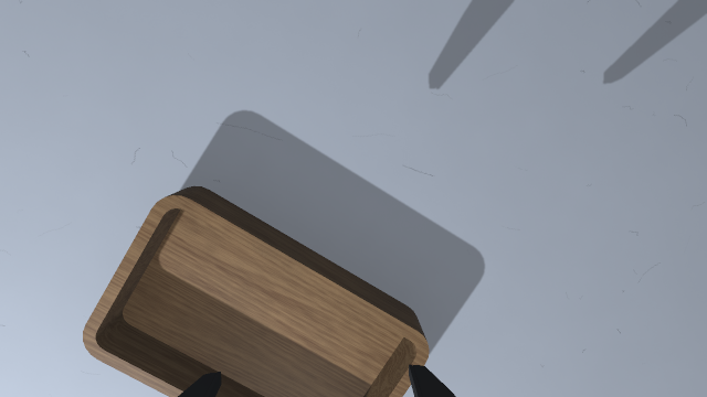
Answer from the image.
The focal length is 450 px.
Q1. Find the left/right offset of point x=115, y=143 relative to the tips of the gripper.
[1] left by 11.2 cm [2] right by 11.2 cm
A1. 1

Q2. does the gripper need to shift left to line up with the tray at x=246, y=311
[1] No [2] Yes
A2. 2

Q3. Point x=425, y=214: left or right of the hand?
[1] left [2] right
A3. 2

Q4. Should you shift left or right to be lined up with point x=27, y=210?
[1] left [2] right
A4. 1

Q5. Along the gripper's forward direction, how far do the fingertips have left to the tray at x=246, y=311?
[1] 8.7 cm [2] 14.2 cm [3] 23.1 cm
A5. 1

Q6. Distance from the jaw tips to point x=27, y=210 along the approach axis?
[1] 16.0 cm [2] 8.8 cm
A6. 2

